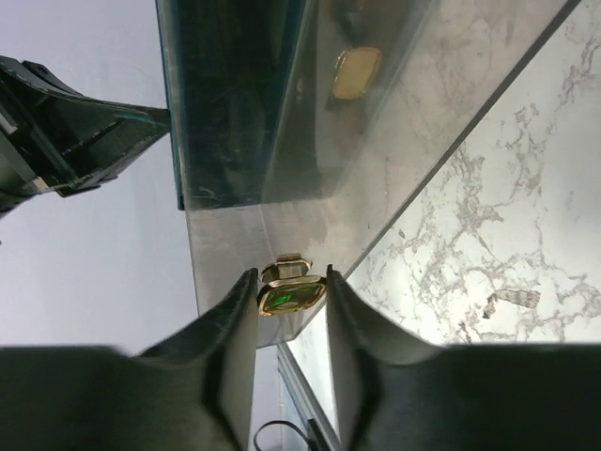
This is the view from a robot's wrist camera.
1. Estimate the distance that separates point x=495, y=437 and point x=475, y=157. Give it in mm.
It comes to 203 mm.
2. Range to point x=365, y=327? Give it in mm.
88 mm.
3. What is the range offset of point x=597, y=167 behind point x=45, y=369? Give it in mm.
My estimate is 112 mm.
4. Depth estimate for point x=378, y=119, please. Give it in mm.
280 mm, roughly.
